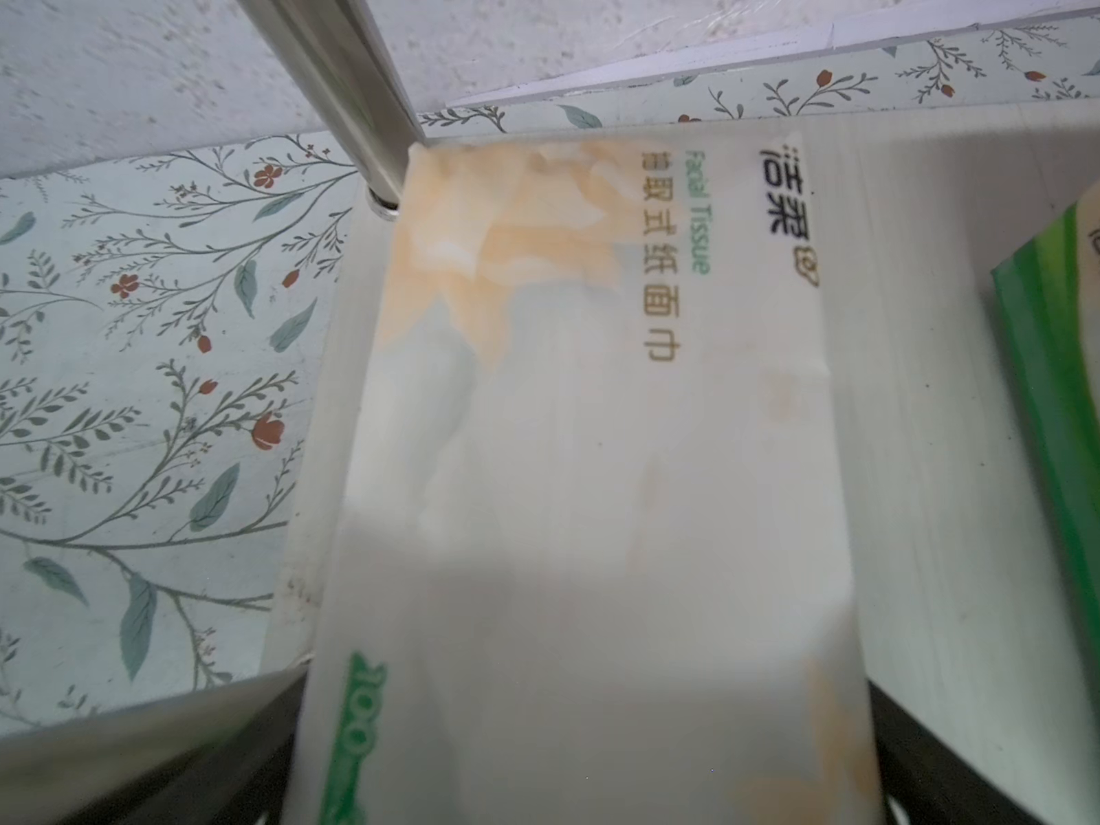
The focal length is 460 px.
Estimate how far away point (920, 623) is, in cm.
10.5
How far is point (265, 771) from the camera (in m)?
0.066
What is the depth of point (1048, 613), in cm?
10.4
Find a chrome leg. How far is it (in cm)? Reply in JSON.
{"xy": [343, 93], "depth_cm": 12.9}
